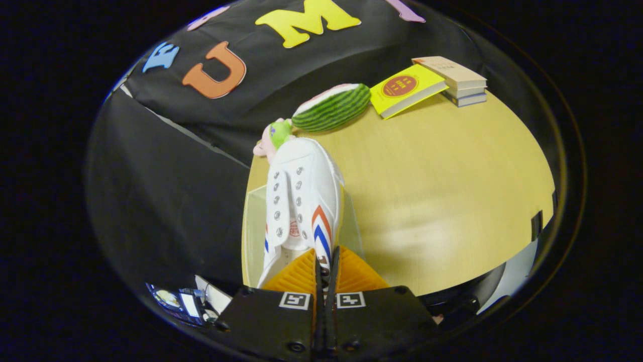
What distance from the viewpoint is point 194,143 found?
68.7 cm

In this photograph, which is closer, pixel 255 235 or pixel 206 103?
pixel 255 235

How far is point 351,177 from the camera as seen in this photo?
17.44 inches

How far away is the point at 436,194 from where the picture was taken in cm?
31.1

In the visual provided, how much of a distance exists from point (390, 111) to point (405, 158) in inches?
7.72

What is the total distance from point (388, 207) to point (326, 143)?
332mm

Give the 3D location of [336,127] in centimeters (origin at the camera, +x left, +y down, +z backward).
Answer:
(-3.8, -23.4, -57.3)

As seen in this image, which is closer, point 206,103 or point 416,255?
point 416,255

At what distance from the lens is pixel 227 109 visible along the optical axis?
0.609 metres

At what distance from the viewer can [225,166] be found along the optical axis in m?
0.896

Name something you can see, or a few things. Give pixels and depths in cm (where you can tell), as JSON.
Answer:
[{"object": "white canvas shoe", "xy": [301, 201]}, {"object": "watermelon-slice plush", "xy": [331, 106], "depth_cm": 45.3}, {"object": "yellow book", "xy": [406, 89], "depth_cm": 38.5}, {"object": "wooden table", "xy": [442, 191], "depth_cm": 30.6}, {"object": "storage box", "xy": [251, 231], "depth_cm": 31.5}]

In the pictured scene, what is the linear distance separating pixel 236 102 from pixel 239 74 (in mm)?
173

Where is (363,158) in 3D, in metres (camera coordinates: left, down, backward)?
(-0.109, -0.081, -0.454)

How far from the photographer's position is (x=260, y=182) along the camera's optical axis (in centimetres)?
62.1

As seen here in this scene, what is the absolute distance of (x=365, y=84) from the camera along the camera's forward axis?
0.609 metres

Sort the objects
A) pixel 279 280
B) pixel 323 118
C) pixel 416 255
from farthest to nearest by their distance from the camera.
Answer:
pixel 323 118 → pixel 416 255 → pixel 279 280

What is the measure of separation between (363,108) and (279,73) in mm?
404

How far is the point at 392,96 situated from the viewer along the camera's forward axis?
16.69 inches
